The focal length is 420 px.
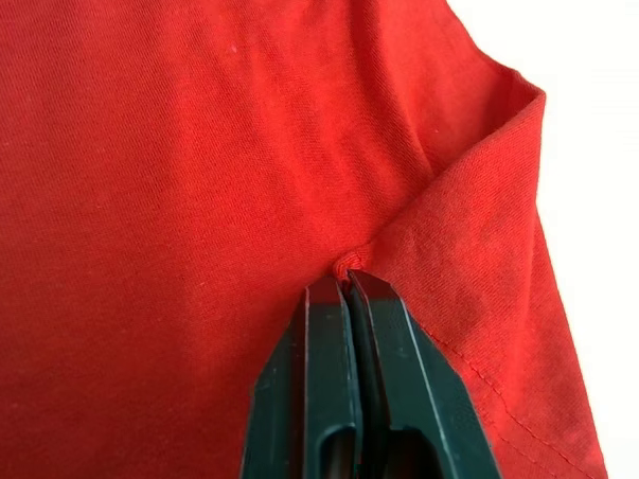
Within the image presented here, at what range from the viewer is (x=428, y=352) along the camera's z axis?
6.6 cm

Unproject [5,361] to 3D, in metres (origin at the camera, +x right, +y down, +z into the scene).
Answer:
(-0.061, 0.024, 0.080)

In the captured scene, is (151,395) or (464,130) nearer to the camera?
(151,395)

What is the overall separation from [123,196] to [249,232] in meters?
0.030

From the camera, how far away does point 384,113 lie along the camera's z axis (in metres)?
0.118

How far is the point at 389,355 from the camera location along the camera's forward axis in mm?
64

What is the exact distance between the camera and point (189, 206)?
0.097 meters

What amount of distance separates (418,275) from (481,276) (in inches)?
0.62

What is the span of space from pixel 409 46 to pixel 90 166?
101 mm

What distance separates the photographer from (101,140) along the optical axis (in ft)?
0.324

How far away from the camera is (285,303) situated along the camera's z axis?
9.6 centimetres

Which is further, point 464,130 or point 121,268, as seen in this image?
point 464,130

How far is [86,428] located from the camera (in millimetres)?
79

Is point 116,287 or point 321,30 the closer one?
point 116,287

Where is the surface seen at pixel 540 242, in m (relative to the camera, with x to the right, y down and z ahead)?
(0.062, 0.001, 0.115)

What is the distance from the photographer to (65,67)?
103 mm

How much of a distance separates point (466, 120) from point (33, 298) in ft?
0.410

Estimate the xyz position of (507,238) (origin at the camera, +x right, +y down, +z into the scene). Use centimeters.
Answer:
(4.8, 0.0, 10.6)

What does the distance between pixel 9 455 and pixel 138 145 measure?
0.068m

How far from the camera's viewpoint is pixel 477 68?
0.459 feet
